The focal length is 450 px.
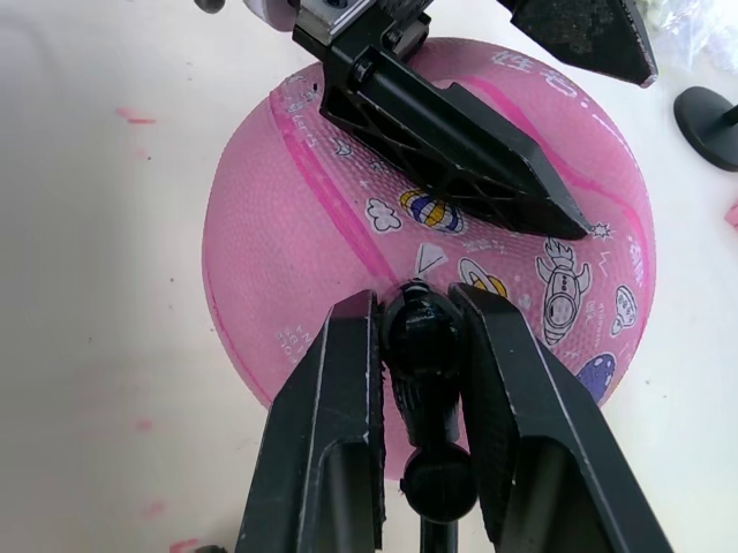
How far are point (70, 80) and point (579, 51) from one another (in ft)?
0.94

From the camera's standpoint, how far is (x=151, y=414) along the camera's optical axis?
219 mm

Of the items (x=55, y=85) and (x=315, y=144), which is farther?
(x=55, y=85)

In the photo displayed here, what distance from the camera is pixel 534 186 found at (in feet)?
0.35

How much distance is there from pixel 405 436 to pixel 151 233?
0.20 meters

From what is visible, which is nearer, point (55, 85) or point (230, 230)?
point (230, 230)

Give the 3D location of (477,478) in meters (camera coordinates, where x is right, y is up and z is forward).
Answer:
(0.019, -0.037, 0.080)

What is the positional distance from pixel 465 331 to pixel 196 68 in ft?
0.98

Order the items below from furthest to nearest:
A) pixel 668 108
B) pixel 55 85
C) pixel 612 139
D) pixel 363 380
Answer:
1. pixel 668 108
2. pixel 55 85
3. pixel 612 139
4. pixel 363 380

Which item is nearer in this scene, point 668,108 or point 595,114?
point 595,114

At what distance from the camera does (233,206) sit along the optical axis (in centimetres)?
13.0

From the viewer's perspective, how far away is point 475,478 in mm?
83

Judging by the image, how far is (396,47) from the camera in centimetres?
12.3

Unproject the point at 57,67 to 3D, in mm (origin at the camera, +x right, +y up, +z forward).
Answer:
(-192, 125, 273)

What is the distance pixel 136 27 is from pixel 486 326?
33.7 cm

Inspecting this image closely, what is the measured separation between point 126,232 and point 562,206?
230 mm

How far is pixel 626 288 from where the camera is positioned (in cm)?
12.8

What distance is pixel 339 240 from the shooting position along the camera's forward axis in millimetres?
115

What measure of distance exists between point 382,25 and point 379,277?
0.06 metres

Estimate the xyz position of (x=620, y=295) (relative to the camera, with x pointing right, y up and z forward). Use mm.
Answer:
(71, -7, 127)

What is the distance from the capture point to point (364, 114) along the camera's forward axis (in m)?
0.12

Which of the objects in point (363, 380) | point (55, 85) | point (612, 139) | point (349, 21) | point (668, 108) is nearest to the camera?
point (363, 380)

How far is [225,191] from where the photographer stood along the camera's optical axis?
0.442 ft
